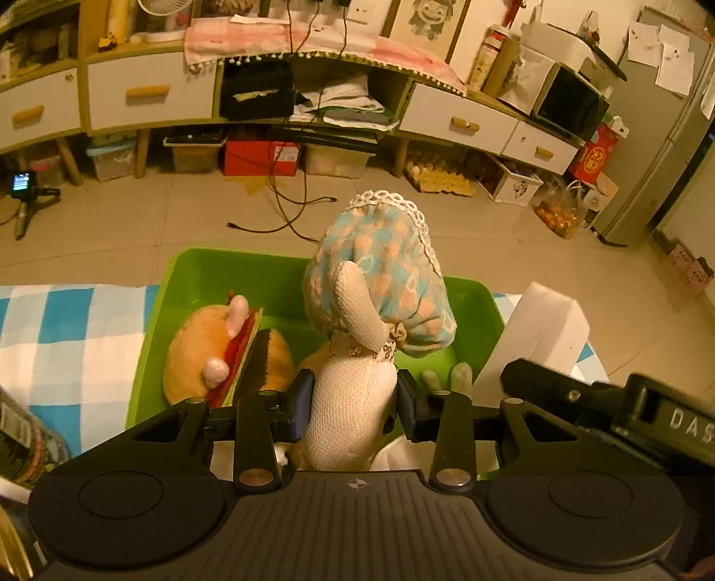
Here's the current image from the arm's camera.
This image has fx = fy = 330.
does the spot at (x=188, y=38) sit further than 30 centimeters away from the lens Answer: yes
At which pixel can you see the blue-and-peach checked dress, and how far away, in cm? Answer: (x=389, y=277), 12.9 centimeters
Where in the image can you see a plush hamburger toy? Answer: (x=224, y=353)
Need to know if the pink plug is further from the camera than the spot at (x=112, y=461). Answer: not in the image
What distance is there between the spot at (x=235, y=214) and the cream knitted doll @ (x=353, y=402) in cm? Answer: 79.8
